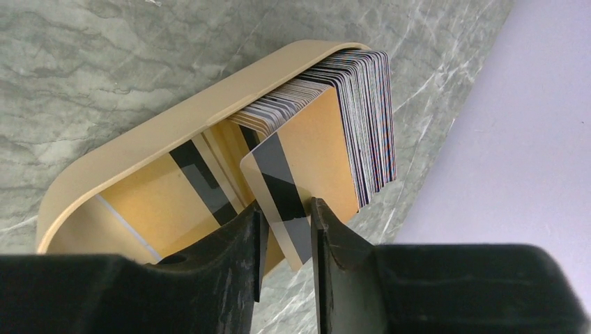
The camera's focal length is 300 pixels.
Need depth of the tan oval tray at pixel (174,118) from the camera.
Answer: 5 in
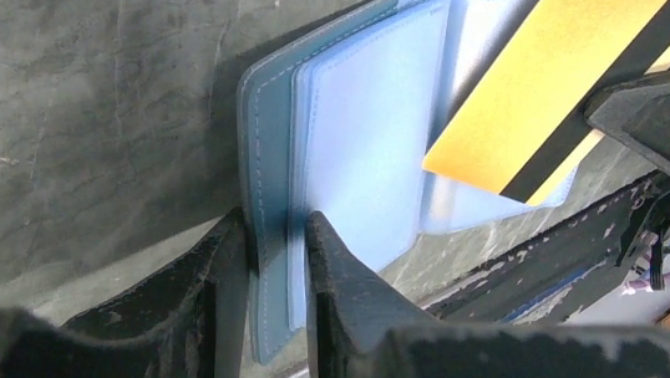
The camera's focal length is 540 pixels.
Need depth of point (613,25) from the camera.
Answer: 6 in
